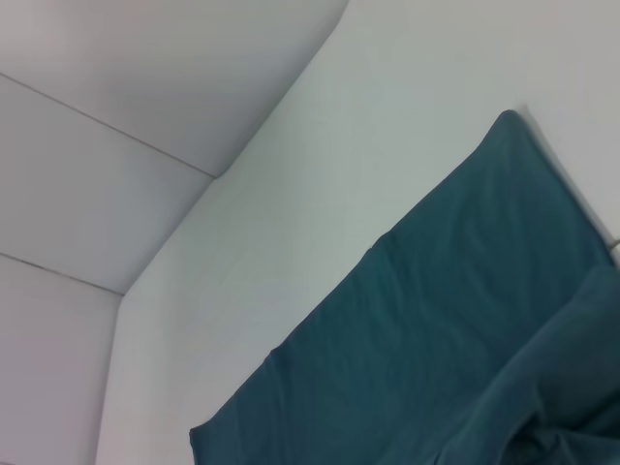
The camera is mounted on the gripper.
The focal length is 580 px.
Q1. Could you estimate how far the spot at x=66, y=428 is from the camera? Report lengths in centimetres. Return JSON.
A1. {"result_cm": 103.1}

Q2. Please tell me the depth of the spot at x=99, y=170 as seen from the camera. Report lengths in centimetres. Return JSON.
A2. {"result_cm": 100.6}

Q3. Straight-line distance, the spot at x=416, y=318 to the spot at x=156, y=228? Report lengths in centimetres. Return JSON.
A3. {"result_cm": 74.2}

Q4. Check whether the spot at x=34, y=168 lies at a greater depth than the spot at x=416, y=318. Return JSON.
A4. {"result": true}

Q5. Compute the depth of the spot at x=123, y=156 in camera coordinates. Report lengths in centimetres. Return JSON.
A5. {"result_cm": 99.0}

